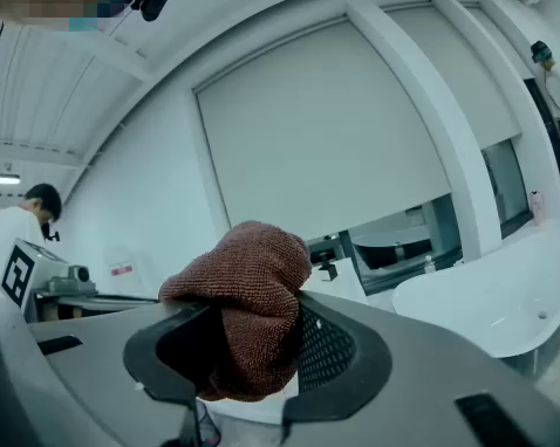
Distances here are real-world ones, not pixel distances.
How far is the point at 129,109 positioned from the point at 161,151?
0.829 metres

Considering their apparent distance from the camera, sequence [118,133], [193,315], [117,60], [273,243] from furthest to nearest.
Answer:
[118,133] > [117,60] > [273,243] > [193,315]

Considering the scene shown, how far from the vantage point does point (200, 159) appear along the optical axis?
3.947ft

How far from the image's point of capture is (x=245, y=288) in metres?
0.085

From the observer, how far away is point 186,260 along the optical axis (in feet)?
4.087

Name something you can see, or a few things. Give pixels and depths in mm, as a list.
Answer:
- cloth (251, 305): 85 mm

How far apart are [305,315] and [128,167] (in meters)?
2.190

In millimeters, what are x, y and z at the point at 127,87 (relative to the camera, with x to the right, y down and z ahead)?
(-1602, -1461, 1154)

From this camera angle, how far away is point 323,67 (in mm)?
989

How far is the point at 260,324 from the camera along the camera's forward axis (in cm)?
8.6

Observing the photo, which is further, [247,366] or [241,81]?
[241,81]

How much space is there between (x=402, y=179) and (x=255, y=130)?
1.012 meters

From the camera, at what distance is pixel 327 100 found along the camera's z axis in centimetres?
101.9

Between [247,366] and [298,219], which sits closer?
[247,366]

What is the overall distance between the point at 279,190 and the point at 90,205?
272.1 cm

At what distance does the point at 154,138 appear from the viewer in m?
1.316

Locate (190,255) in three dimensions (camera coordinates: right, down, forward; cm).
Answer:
(-66.5, 25.6, 123.4)

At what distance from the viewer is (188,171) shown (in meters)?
1.217
